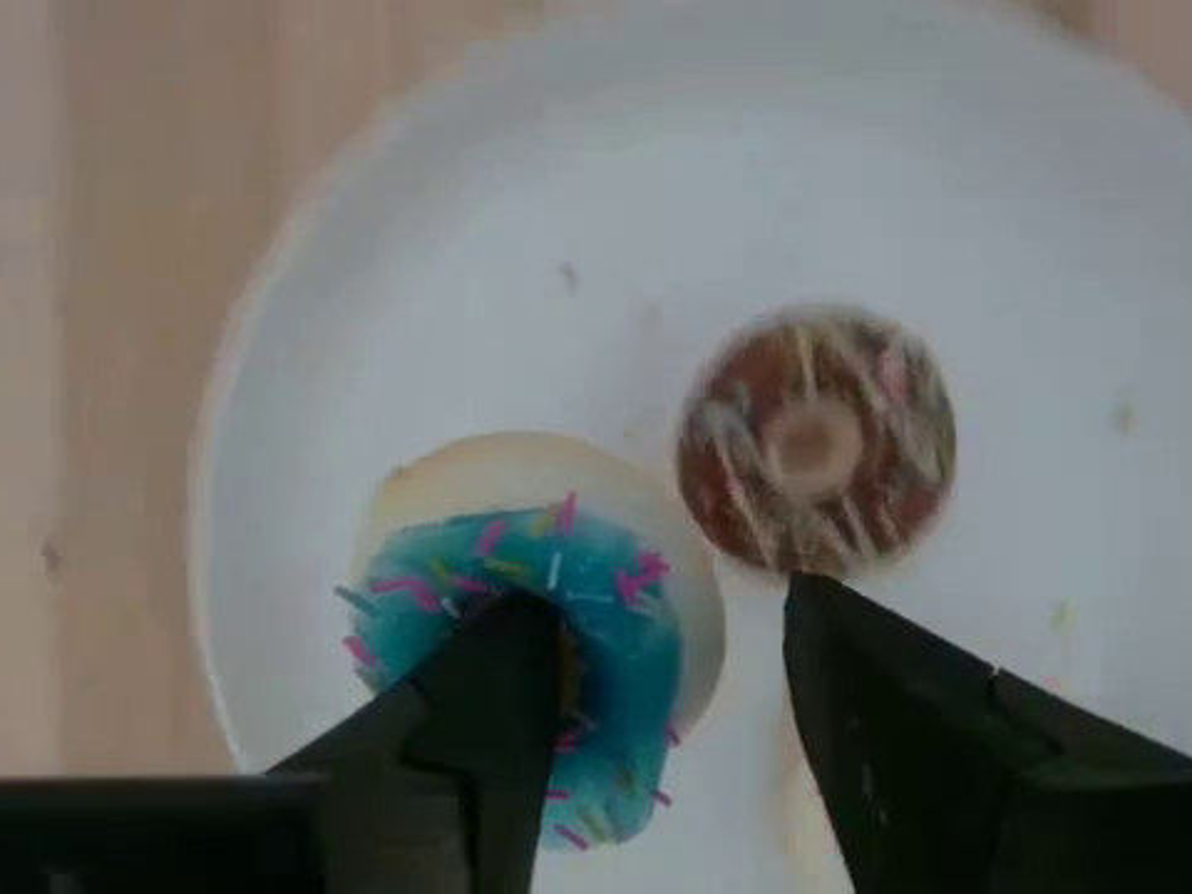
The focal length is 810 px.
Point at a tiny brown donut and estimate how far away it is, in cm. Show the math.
Position in the image: (818, 438)
Edges: (679, 442), (954, 442)
Size in pixels = 954 − 679 = 275 px
Actual size ≈ 4.5 cm
Depth = focal length × actual size / size in pixels = 810 × 4.5 / 275 = 13.3 cm
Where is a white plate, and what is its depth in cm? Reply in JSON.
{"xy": [686, 165], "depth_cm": 14.4}
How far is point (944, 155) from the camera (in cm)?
13.8
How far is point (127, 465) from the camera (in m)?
0.163
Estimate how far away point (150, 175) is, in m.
0.156
